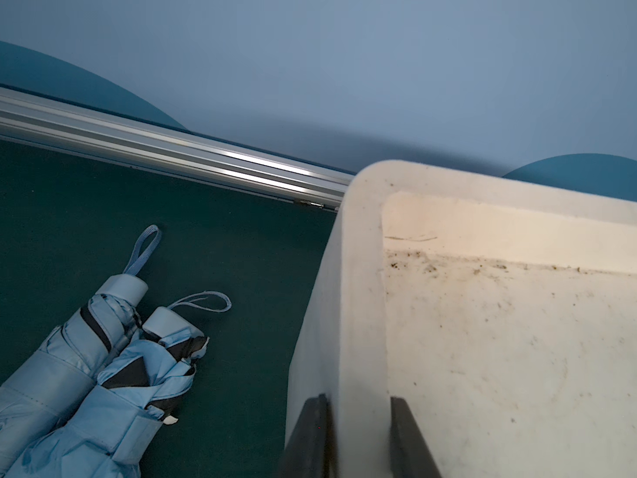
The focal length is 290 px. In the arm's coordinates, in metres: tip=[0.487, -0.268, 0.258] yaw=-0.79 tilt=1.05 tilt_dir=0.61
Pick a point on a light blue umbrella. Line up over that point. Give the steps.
Light blue umbrella: at (41, 393)
Going straight down, the gripper lands at: (357, 405)
Gap right in the image ≈ -0.196 m
Gap up in the image ≈ 0.018 m
Image right, in the arm's axes = (cos(yaw), sin(yaw)) = (cos(-0.79), sin(-0.79)) = (0.704, -0.710)
Image up, in the arm's axes = (-sin(yaw), cos(yaw)) = (0.710, 0.704)
Move = gap right · image right + gap up · image up = -0.196 · (0.704, -0.710) + 0.018 · (0.710, 0.704) = (-0.125, 0.152) m
Goal = tip + move = (0.487, -0.268) + (-0.125, 0.152) = (0.362, -0.116) m
Distance to move = √((-0.125)² + 0.152²) = 0.197 m
Already lined up (within 0.02 m)? 0.197 ≥ 0.02, so no
